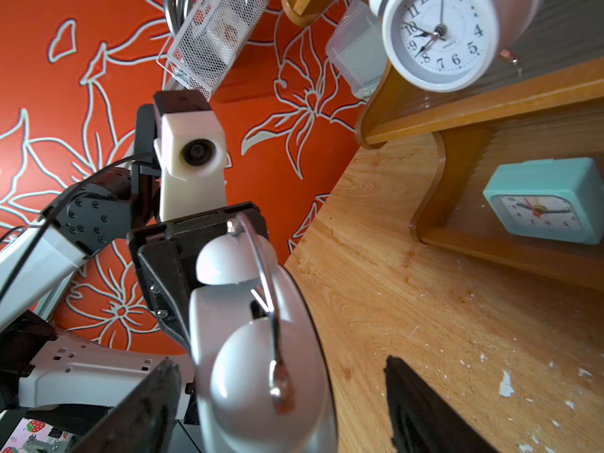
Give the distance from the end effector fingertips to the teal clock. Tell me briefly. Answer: 0.23 m.
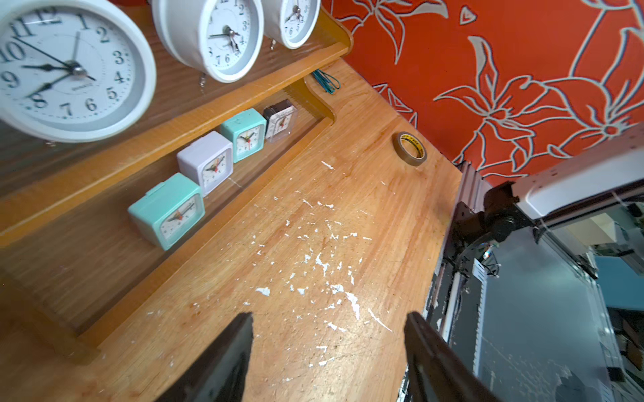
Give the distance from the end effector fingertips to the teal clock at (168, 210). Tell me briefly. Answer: 0.21 m.
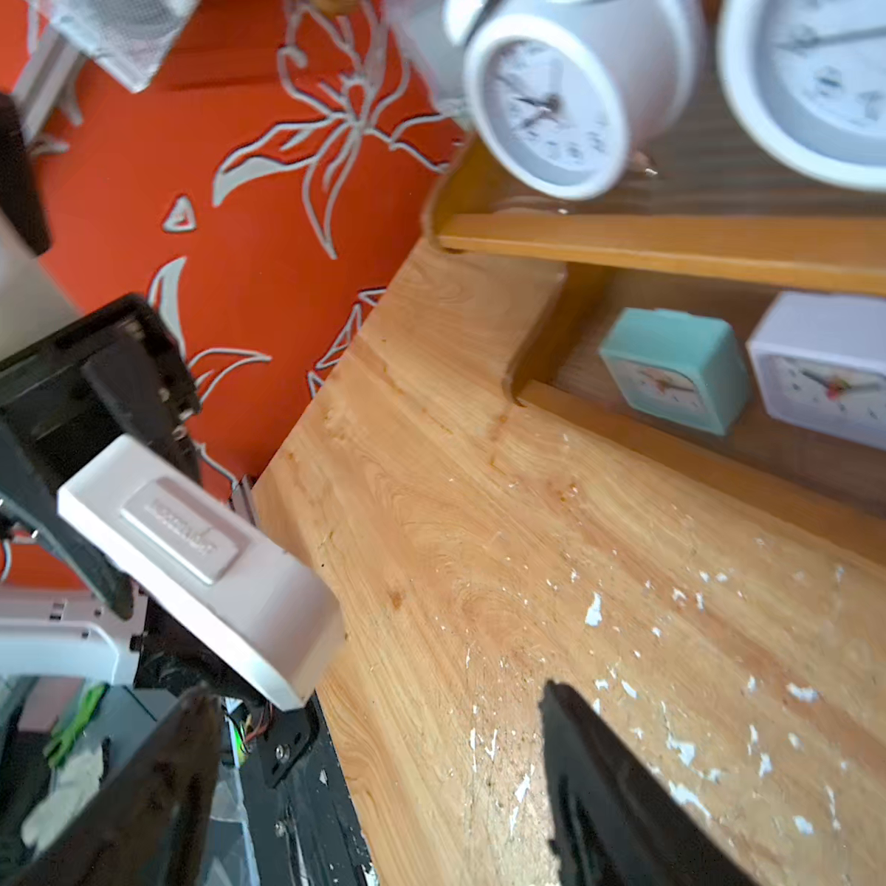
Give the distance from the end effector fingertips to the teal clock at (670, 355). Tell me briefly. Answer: 0.24 m.
